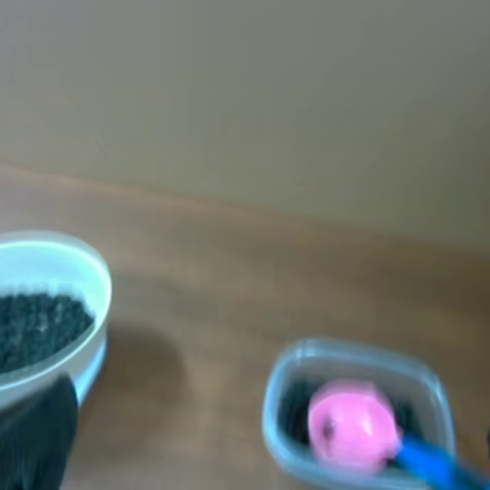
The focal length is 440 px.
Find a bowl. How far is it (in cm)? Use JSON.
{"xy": [25, 260], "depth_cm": 43.3}
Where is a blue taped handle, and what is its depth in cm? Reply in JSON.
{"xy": [423, 458], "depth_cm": 33.8}
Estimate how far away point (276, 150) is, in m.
0.622
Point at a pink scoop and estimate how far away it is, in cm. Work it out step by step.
Position in the image: (354, 434)
Opposite edges: (308, 427), (396, 427)
Size in pixels = 396 - 308 = 88 px
Physical size ≈ 7.5 cm
Distance = focal length · physical size / size in pixels = 440 · 7.5 / 88 = 37.5 cm
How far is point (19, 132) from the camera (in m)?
0.665
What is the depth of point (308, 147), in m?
0.612
